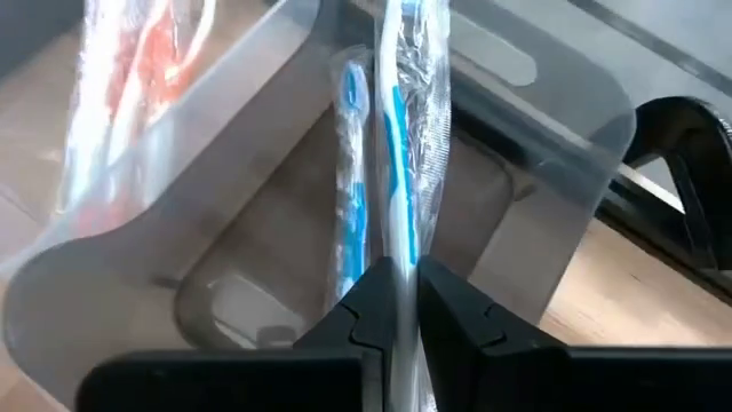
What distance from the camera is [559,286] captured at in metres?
0.197

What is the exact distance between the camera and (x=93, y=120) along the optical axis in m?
0.165

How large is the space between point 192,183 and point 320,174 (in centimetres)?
6.8

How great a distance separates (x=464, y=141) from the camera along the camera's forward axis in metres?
0.215

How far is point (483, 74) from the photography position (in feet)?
0.598

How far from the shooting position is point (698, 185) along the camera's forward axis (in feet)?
0.621

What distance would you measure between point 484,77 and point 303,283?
0.451 ft

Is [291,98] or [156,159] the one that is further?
[291,98]

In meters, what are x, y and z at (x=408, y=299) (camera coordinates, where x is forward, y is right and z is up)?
(0.094, 0.009, -0.023)

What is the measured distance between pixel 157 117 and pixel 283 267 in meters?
0.095

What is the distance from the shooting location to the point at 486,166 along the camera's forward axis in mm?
211

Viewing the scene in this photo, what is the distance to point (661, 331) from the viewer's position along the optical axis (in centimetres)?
19.4

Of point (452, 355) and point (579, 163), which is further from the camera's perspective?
point (579, 163)

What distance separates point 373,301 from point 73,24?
0.265 m

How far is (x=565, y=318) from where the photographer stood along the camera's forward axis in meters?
0.192

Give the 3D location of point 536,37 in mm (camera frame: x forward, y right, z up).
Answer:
(153, 69, 71)

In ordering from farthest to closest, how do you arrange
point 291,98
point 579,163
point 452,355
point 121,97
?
point 291,98
point 579,163
point 121,97
point 452,355

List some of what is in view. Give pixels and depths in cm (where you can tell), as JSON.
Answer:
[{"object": "wrapped blue toothbrush", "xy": [403, 137]}, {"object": "grey bin", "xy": [549, 127], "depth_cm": 18.6}]
